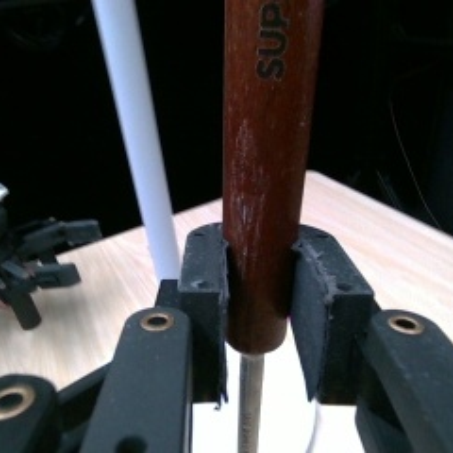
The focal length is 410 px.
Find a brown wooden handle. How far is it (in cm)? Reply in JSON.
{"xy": [274, 27], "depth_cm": 7.0}
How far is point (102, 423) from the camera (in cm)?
4.9
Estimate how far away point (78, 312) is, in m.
0.50
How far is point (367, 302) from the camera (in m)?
0.07
